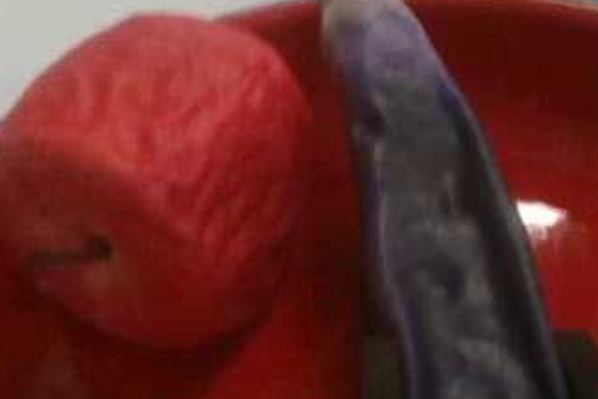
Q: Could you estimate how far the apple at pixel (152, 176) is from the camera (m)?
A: 0.229 metres
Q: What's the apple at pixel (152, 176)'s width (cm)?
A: 7.1 centimetres
